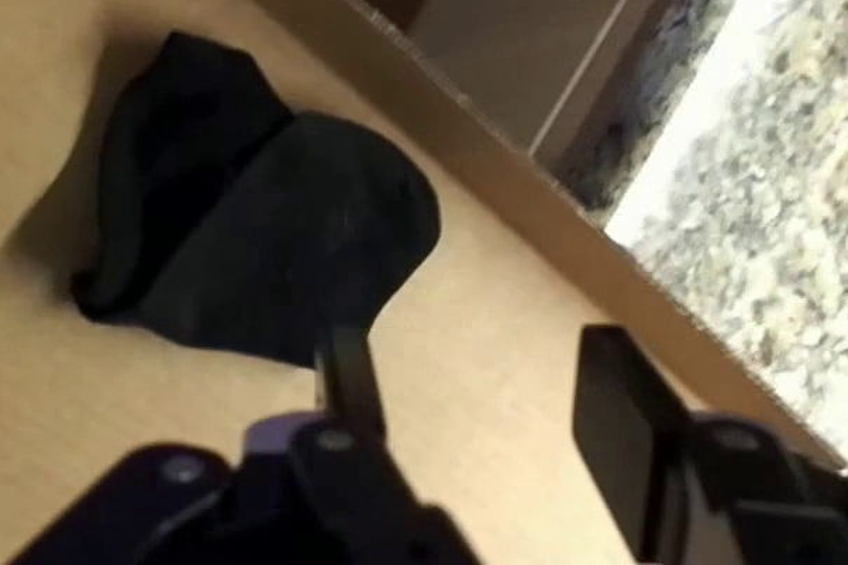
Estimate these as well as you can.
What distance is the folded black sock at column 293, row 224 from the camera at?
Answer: about 13.4 inches
